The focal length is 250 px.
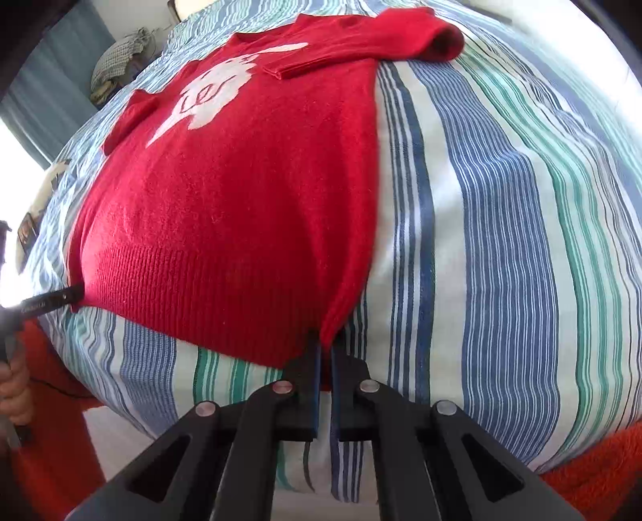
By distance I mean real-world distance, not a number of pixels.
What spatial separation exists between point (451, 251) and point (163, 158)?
19.8 cm

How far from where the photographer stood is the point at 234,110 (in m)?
0.150

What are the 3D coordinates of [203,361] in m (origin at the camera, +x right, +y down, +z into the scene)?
(-0.056, 0.040, 0.101)

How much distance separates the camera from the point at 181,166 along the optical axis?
12.9 centimetres

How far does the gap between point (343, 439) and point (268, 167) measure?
120 millimetres

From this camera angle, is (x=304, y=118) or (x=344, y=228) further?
(x=304, y=118)

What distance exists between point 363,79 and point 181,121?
0.560ft

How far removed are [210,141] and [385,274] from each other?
13.7 centimetres

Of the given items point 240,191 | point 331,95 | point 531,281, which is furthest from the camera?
point 331,95

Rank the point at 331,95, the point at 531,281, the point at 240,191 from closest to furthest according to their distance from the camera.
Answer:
the point at 531,281 < the point at 240,191 < the point at 331,95

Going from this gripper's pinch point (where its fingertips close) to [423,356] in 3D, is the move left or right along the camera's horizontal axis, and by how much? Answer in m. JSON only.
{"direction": "right", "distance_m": 0.038}

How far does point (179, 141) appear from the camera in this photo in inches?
5.84

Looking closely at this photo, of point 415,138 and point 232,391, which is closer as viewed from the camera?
point 232,391

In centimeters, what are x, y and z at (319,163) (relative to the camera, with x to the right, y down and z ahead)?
(-0.2, -5.3, 11.0)

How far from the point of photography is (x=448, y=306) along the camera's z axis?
89mm

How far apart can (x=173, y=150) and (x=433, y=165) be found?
0.582 ft

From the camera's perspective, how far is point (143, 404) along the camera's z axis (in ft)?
0.319

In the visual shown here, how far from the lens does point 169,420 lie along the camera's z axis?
94 mm

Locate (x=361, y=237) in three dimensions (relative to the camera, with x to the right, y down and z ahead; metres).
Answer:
(0.015, -0.015, 0.097)

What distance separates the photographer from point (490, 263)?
0.090 metres

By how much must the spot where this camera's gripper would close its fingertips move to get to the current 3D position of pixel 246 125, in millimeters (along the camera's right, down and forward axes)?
(-49, -131, 1)

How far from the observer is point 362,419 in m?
0.063

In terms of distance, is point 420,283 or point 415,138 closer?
point 420,283

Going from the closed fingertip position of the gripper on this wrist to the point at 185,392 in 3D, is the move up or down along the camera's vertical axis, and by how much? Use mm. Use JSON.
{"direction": "down", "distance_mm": 21}

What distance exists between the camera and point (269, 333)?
0.320 feet

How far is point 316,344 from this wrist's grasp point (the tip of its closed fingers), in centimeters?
4.0

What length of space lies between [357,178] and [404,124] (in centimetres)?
6.1
